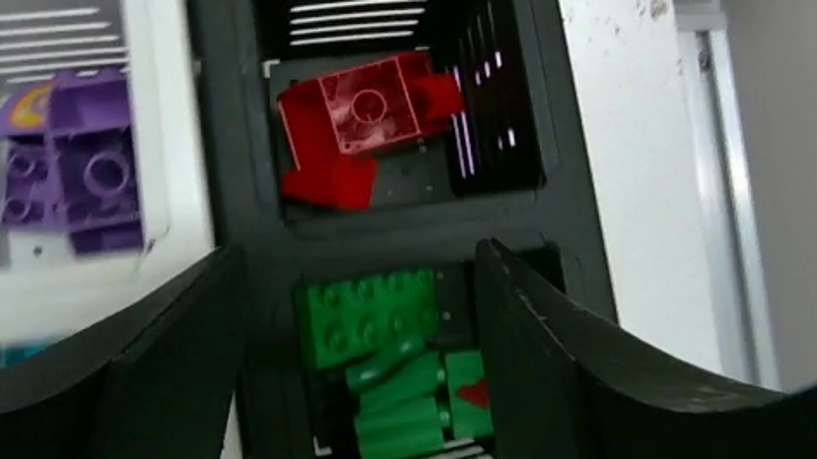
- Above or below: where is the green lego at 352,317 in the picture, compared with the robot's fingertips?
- below
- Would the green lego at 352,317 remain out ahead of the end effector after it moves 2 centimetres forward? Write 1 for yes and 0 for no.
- 1
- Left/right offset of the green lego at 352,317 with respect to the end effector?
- left: 0.6 centimetres
